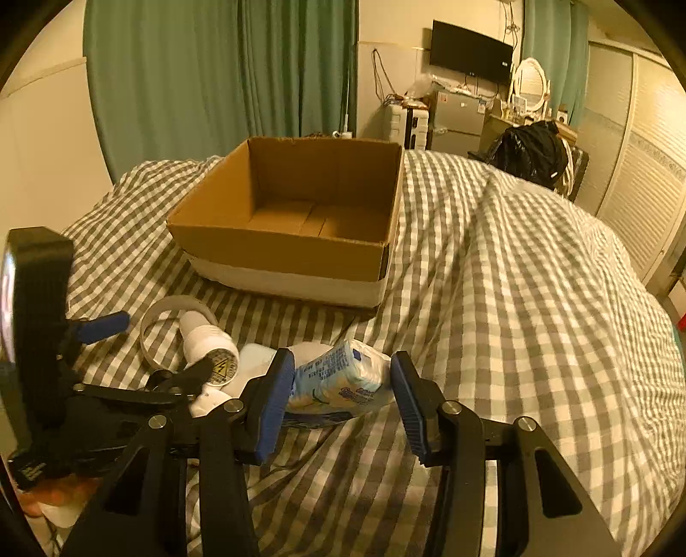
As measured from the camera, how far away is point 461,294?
197 mm

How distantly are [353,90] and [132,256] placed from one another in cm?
213.4

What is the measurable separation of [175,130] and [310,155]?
1.16 meters

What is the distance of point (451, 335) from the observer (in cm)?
16.7

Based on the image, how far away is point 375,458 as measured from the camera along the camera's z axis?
0.408 ft

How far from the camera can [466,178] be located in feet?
1.34

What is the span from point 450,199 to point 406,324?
0.22m

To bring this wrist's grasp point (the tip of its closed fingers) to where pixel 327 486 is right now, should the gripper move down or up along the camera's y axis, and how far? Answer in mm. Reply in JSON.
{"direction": "down", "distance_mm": 88}

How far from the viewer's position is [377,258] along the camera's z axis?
19.6 centimetres

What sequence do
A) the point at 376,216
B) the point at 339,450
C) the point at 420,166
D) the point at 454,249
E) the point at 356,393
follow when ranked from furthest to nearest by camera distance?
the point at 420,166 > the point at 376,216 > the point at 454,249 > the point at 339,450 > the point at 356,393

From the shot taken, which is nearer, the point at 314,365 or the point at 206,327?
the point at 314,365

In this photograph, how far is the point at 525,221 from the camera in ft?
0.96

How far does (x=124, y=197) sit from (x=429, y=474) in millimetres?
472

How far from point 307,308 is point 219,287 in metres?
0.12

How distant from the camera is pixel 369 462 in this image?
0.408 ft

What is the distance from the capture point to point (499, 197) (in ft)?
1.07

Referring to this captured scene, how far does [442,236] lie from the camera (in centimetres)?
31.3

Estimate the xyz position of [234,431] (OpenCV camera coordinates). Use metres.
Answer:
(-0.032, 0.043, 0.066)

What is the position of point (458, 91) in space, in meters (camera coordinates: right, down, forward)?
(0.828, -1.404, 1.365)

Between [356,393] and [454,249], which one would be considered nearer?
[356,393]

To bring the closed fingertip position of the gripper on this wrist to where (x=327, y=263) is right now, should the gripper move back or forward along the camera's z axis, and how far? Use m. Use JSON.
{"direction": "forward", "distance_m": 0.081}

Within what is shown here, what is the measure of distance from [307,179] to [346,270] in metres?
0.20

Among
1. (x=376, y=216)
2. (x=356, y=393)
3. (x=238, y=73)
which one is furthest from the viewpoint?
(x=238, y=73)

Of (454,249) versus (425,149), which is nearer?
(454,249)

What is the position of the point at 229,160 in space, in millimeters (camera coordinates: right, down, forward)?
(-146, -163, 291)

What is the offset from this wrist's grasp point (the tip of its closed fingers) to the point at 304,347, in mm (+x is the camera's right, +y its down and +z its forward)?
(-32, 12, 77)

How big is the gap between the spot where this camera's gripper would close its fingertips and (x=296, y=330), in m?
0.15
